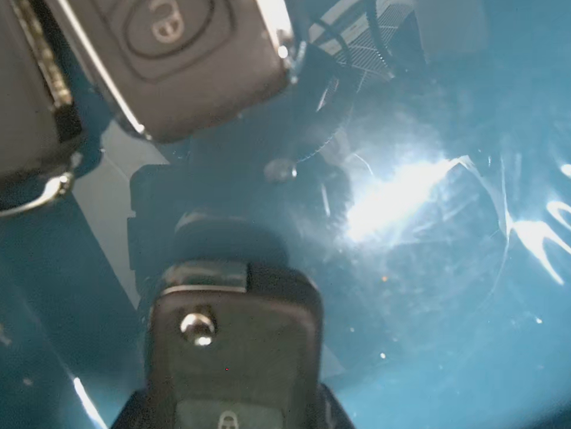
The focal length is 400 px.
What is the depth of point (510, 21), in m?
0.07
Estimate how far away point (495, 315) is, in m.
0.09
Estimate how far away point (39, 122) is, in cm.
6.2
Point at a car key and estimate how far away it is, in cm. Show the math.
Position in the image: (235, 316)
Opposite edges: (148, 384), (317, 392)
Span in the image = sqrt((317 - 148)**2 + (392 - 384)**2) = 169 px
True span ~ 3.2 cm
Distance from the camera = focal length * true span / span in the image = 400 * 3.2 / 169 = 7.6 cm
